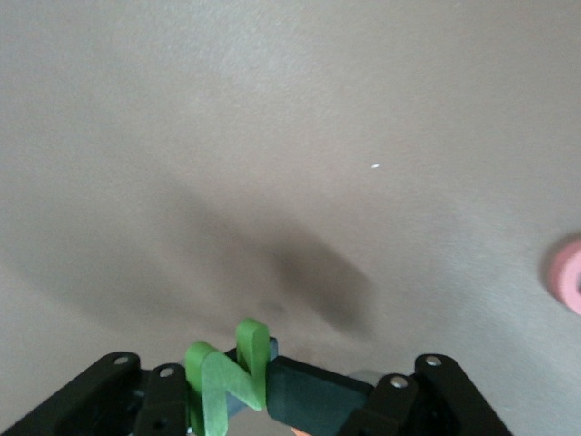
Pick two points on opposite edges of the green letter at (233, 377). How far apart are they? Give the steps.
Physical size ~ 2.5 cm
Edge pixels: (186, 377), (265, 377)
Size in pixels = 265 - 186 = 79 px
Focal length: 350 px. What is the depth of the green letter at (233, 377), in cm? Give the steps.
Distance = focal length * physical size / size in pixels = 350 * 2.5 / 79 = 11.1 cm
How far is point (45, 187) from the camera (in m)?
0.155
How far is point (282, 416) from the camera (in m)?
0.088
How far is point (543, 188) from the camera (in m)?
0.146
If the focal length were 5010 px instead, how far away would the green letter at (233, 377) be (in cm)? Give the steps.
Distance = focal length * physical size / size in pixels = 5010 * 2.5 / 79 = 158.5 cm
